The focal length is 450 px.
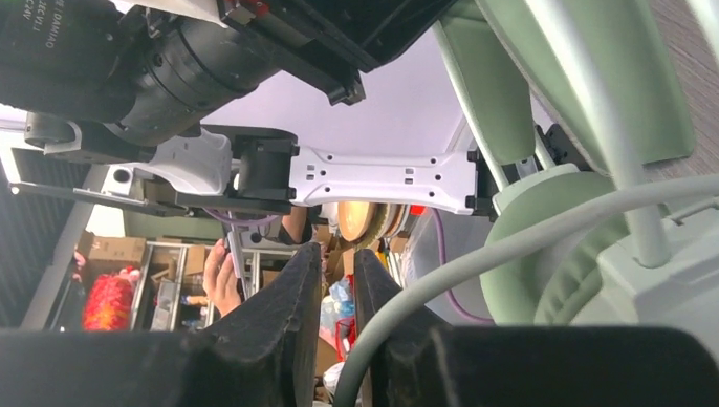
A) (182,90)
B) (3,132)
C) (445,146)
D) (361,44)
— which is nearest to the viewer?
(361,44)

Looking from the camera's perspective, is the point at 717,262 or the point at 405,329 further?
the point at 717,262

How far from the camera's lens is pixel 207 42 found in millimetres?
197

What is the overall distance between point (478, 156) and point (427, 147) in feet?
1.343

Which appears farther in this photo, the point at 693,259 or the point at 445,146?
the point at 445,146

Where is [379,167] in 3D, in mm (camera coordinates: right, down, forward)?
(21, -37, 468)

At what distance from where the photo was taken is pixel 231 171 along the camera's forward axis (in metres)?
0.464

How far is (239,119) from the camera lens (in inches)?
29.81

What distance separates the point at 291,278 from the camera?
0.110 metres

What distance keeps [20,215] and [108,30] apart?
4072 millimetres

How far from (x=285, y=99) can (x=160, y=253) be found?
3776 mm

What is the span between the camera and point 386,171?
0.466 metres

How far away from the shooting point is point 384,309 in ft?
0.290

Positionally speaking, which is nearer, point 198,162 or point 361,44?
point 361,44

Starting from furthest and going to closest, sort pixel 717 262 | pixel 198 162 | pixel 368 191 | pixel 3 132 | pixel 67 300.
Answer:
pixel 67 300, pixel 3 132, pixel 368 191, pixel 198 162, pixel 717 262

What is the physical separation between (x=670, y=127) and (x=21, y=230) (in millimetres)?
4311

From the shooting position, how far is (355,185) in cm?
46.6

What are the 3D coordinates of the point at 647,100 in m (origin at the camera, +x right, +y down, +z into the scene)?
(0.077, -0.028, 0.123)

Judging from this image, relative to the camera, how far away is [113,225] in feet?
13.403

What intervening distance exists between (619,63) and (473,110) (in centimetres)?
11.0

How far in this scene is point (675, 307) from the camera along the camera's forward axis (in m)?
0.105

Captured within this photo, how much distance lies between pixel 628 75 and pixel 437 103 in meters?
0.690

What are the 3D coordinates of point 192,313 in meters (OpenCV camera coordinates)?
(-1.452, 0.951, 3.880)
